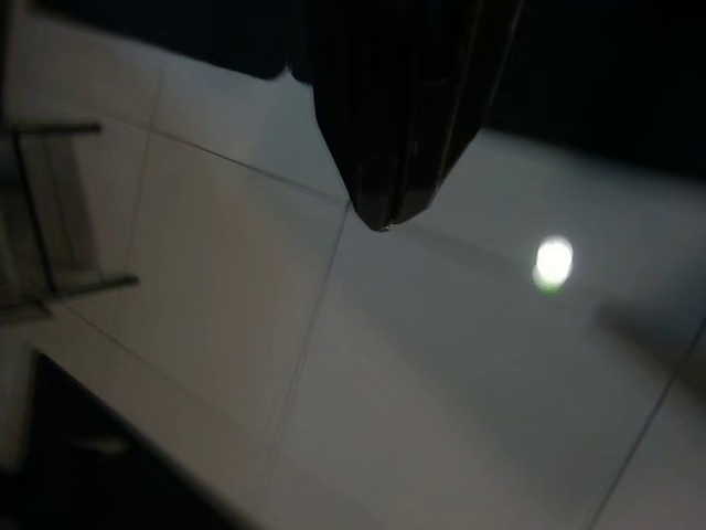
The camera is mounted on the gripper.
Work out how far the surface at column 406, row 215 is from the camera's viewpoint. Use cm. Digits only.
9.4

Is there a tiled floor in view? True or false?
True

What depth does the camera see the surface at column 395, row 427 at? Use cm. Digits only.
87.6

